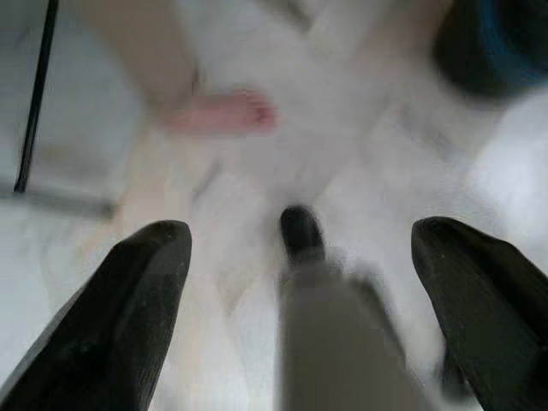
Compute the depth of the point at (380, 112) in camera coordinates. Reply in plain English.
Somewhere near 705 mm.
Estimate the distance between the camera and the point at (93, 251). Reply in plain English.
Close to 700 mm.
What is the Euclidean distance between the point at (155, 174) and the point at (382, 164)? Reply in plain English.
Just about 458 mm.
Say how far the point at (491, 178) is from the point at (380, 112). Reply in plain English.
roughly 247 mm
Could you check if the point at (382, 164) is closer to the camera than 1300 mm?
Yes.
